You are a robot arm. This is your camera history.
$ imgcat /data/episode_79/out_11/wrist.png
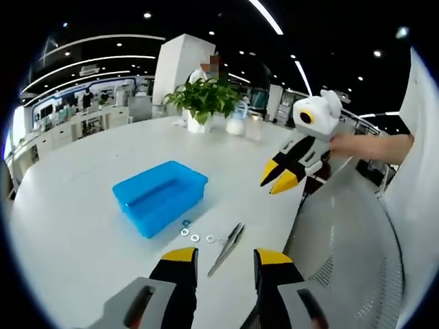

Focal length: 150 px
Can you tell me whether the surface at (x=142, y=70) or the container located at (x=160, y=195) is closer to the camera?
the container located at (x=160, y=195)
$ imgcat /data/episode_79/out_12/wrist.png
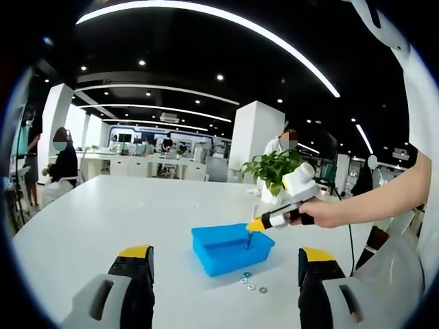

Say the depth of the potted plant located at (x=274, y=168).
727 mm
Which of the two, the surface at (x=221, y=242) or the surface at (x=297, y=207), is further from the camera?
the surface at (x=221, y=242)
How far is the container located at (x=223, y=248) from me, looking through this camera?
340 mm
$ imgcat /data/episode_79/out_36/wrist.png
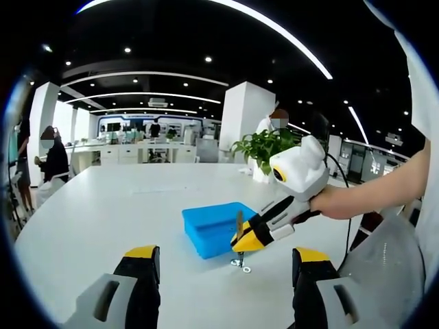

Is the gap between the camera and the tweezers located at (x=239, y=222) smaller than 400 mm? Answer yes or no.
yes
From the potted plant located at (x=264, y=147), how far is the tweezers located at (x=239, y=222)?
580 mm
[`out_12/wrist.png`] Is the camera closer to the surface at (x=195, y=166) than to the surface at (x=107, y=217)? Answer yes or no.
no
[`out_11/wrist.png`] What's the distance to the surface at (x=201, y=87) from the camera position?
596 mm
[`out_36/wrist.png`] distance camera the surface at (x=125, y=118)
4262 mm
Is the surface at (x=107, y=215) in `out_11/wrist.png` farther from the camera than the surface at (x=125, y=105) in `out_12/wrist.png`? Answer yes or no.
no
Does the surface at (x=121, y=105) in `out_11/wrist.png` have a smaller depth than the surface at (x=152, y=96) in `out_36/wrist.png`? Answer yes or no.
yes
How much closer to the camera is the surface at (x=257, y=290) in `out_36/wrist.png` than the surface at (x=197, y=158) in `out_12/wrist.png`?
3308 mm
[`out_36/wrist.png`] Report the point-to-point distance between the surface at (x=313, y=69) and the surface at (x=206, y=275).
3310 mm
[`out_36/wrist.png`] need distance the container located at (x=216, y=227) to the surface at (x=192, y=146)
2681 mm
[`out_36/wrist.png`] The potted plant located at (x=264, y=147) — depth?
724 mm
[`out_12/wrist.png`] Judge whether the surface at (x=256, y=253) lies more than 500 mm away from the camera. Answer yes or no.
no
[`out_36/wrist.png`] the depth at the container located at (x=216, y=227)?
357 mm
